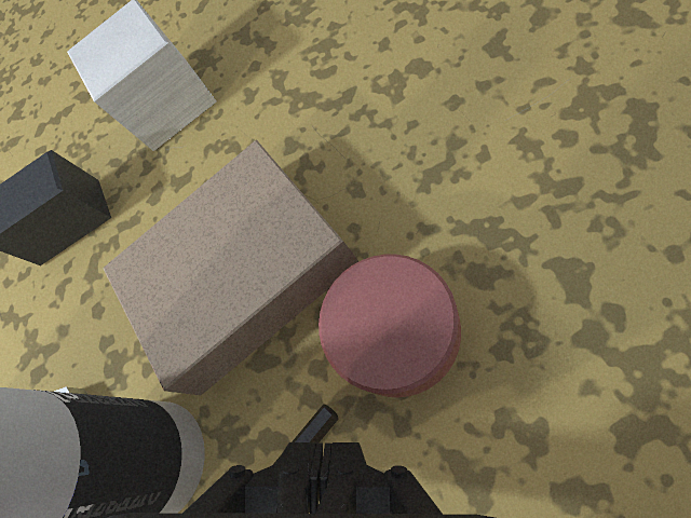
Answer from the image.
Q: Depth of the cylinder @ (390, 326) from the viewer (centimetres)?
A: Approximately 15.5 cm.
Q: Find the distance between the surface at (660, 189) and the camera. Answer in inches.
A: Approximately 6.5 in.
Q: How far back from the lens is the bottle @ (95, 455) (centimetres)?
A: Approximately 13.1 cm.
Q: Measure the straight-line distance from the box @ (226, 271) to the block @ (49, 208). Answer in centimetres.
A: Approximately 10.2 cm.
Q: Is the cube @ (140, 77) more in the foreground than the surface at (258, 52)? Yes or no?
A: Yes.
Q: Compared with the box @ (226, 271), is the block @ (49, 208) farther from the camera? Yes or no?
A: Yes.
